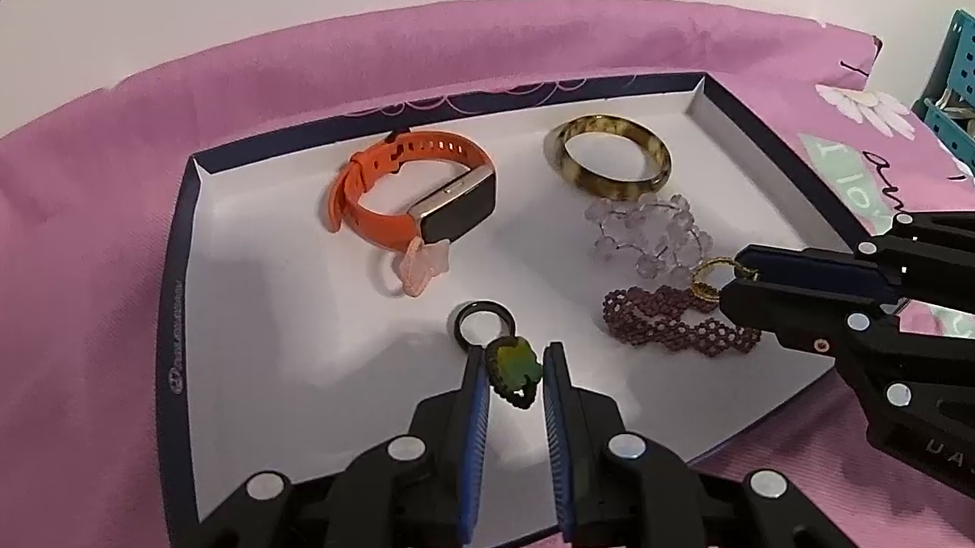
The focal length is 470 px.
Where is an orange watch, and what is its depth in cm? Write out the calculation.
Pixel: (464, 201)
Edges: (329, 190), (495, 190)
Size in the image = 495 - 329 = 166 px
Actual size: about 7.0 cm
Distance from the camera = focal length * actual size / size in the image = 470 * 7.0 / 166 = 19.8 cm
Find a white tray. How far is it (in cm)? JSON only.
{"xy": [292, 351], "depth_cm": 15.4}
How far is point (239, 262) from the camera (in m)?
0.176
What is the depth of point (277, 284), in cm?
17.1
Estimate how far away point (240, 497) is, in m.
0.060
